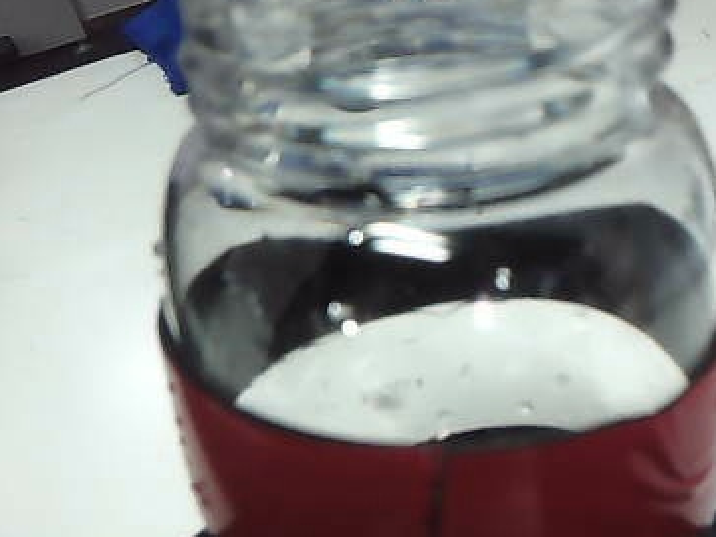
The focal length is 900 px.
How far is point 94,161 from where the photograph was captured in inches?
16.53

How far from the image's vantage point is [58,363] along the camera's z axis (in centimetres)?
28.8

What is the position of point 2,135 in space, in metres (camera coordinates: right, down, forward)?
(-0.177, -0.066, 0.481)

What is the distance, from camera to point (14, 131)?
48.0 centimetres

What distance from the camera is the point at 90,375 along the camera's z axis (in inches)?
10.94

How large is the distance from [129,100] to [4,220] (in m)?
0.115

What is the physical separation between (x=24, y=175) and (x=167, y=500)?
24.8 centimetres

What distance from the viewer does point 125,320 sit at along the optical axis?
0.300m

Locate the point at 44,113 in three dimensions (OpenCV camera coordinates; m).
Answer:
(-0.161, -0.080, 0.493)

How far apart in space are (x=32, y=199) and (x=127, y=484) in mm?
205

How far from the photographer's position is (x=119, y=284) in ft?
1.049

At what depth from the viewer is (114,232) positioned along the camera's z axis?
35.6 cm

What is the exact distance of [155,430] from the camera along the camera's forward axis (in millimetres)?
247

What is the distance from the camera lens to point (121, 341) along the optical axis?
0.288 m

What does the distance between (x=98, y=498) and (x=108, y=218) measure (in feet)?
0.527

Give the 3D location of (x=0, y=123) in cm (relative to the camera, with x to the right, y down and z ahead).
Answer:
(-18.4, -7.5, 49.7)
